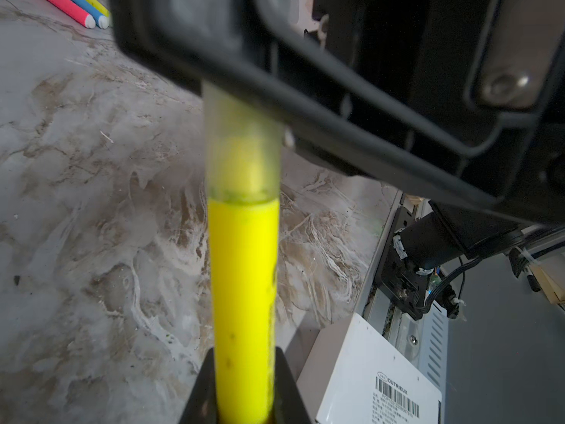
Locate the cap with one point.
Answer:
[242,154]

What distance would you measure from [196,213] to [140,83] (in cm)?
19.2

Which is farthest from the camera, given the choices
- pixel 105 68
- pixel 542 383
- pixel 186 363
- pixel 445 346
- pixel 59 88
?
pixel 542 383

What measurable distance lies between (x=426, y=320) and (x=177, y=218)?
340 millimetres

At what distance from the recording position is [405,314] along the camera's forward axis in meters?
0.35

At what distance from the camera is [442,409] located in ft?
0.97

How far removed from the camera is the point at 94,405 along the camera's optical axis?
143 mm

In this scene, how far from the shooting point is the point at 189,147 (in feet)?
0.99

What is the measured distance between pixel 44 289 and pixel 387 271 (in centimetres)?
36.5

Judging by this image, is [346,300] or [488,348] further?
[488,348]

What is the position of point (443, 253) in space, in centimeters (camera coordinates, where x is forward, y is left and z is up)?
(36.4, -20.4, -5.0)

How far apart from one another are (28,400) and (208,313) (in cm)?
11.9

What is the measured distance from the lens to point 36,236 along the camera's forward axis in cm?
17.0

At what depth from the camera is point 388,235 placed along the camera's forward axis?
43.4 centimetres

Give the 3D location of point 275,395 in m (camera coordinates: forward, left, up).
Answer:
(0.064, 0.002, -0.042)

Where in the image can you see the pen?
(243, 278)

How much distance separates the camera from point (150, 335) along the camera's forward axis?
0.18 metres

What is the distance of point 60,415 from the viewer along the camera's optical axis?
0.13m

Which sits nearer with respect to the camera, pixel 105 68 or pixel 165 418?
pixel 165 418
